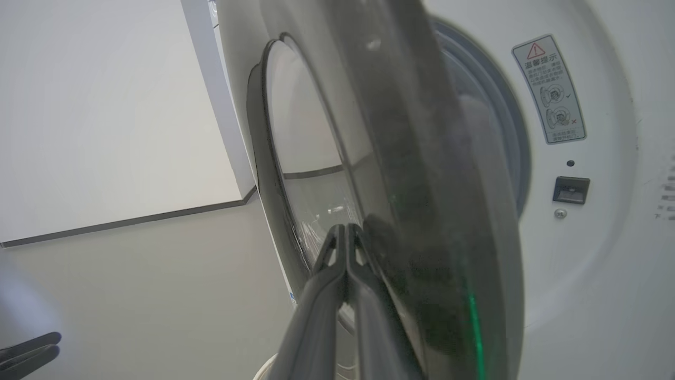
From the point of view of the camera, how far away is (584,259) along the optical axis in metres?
0.20

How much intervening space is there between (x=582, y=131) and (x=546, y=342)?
0.19m

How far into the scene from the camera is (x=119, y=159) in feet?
4.55

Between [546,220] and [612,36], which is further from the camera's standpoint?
[546,220]

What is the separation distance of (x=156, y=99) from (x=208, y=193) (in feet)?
1.80

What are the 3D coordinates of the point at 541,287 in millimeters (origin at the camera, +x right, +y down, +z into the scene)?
(188, 91, 230)

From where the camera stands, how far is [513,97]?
196 mm

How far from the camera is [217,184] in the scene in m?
1.44

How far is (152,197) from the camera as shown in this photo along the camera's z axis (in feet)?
4.84

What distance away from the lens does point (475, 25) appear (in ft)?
0.63

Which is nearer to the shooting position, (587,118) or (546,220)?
(587,118)

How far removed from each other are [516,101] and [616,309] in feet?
0.58

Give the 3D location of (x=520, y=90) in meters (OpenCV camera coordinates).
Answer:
(0.140, -0.075, 0.191)

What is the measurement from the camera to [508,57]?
0.19 m

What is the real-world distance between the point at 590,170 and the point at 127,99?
1.72 metres

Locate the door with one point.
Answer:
(422, 184)

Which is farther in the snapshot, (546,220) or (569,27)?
(546,220)

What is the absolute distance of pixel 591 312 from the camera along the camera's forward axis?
0.20m
